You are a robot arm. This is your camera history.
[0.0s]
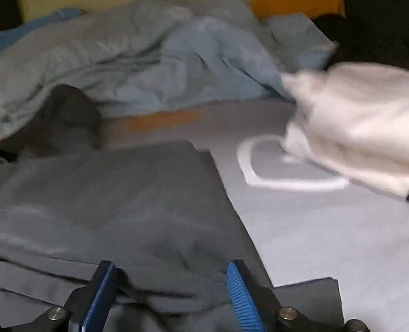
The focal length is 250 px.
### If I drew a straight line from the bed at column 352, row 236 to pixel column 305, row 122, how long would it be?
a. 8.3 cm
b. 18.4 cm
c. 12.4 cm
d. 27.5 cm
c.

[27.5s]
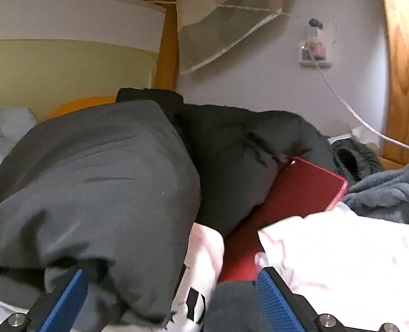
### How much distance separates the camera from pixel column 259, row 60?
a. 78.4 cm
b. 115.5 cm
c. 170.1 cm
a.

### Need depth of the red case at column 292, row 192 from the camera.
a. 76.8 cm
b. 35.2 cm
b.

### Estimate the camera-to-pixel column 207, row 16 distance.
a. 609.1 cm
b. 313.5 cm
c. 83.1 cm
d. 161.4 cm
c.

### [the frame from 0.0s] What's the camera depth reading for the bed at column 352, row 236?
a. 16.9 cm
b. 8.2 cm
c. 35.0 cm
a.

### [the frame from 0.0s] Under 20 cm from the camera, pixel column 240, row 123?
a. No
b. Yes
a.

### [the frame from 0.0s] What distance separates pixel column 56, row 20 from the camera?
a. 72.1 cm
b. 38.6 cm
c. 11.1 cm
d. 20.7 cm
a.

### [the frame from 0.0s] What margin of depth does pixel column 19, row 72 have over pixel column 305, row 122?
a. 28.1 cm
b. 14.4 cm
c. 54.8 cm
a.

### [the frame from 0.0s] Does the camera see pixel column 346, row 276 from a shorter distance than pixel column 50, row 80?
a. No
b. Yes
b.

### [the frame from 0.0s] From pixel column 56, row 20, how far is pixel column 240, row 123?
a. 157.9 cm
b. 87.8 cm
b.

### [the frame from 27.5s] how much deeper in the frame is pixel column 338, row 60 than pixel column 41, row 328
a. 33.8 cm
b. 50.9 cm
b.

